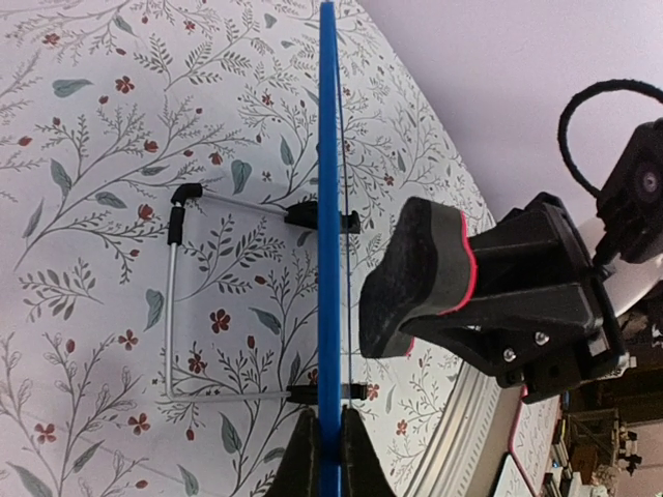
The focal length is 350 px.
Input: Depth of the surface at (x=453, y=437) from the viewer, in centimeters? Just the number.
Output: 38.9
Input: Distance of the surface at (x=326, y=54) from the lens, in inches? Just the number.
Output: 4.5
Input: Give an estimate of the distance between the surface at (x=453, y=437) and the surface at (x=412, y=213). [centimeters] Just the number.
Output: 40.3
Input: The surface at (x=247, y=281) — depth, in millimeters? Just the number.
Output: 265
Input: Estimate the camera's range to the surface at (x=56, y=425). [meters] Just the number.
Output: 0.147
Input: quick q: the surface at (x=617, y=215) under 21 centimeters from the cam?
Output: yes
